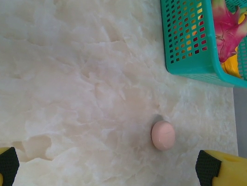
Is the pink round case at x=163, y=135 further left than the gripper is? -> nope
In 3D, how far are the fingertips from the basket at x=182, y=34? (Unit: millimeters) No need to be exact. -> 298 mm
How far forward of the tool tip is the pink round case at x=163, y=135, along the tool axis? (Unit: millimeters) No need to be exact. -> 165 mm
